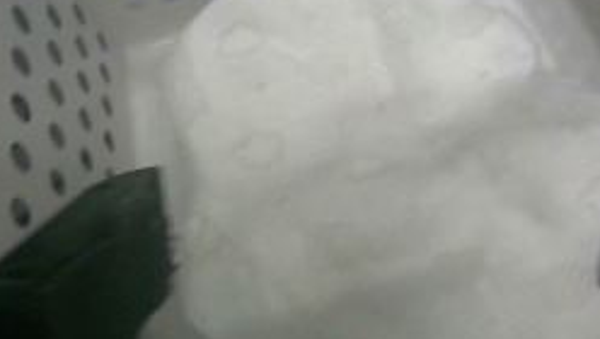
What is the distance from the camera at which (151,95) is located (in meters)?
0.222

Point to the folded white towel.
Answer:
[395,190]

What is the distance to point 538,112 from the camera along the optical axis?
0.553 feet

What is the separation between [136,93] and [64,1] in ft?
0.155

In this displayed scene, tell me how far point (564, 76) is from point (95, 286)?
0.627 feet

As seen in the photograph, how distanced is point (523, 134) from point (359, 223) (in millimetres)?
59

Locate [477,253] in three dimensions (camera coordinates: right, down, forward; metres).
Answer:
(0.053, 0.025, 0.153)

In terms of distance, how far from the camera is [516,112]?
0.173m

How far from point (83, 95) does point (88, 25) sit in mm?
36

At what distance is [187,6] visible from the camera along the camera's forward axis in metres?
0.220

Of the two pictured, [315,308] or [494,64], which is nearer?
[315,308]

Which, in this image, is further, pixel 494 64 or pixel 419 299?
pixel 494 64

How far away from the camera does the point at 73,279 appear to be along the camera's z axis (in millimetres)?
67

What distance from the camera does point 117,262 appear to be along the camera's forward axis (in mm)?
76

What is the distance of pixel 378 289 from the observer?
0.502 feet

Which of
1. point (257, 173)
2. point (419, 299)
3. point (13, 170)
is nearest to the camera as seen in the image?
point (13, 170)

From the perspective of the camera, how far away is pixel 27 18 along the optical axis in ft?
0.517

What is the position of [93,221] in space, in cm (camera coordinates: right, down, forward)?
(-3.0, 0.8, 7.8)
